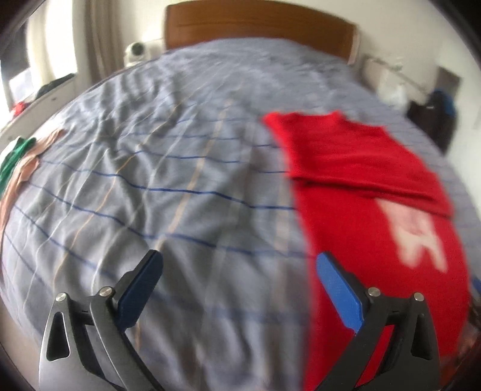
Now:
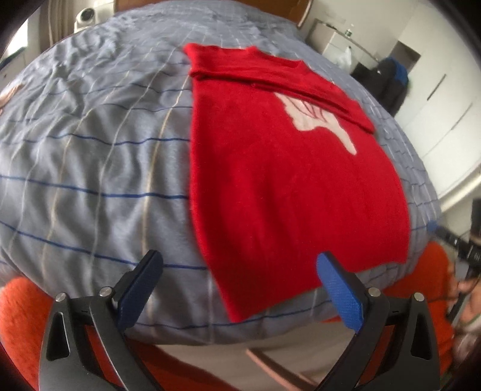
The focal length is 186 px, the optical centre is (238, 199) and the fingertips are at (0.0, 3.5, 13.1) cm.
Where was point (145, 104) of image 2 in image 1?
[240, 238]
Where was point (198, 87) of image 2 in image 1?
[304, 208]
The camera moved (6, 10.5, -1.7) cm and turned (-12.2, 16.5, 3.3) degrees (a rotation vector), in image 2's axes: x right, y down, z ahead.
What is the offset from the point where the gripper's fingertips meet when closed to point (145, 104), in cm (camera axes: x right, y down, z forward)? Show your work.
Match in image 1: (240, 238)
Lens distortion: too large to triangulate
Depth by eye ≈ 16.2 cm
Right of the camera ≈ -10.0 cm
Down from the camera ≈ -10.2 cm
Offset = (right, down, depth) - fingertips = (-10.0, -10.2, 16.2) - (0.0, 3.5, 13.1) = (-10.0, -13.7, 3.1) cm
If I closed now, would that point be between the fingertips? no
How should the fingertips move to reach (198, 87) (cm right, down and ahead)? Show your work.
Match in image 1: (304, 208)
Lens distortion: too large to triangulate
Depth by eye ≈ 19.0 cm
Right of the camera ≈ -4.8 cm
Down from the camera ≈ -13.4 cm
Offset = (right, down, depth) - fingertips = (-4.8, -13.4, 19.0) - (0.0, 3.5, 13.1) = (-4.8, -16.9, 5.9) cm
If I closed now, would that point be between the fingertips? no
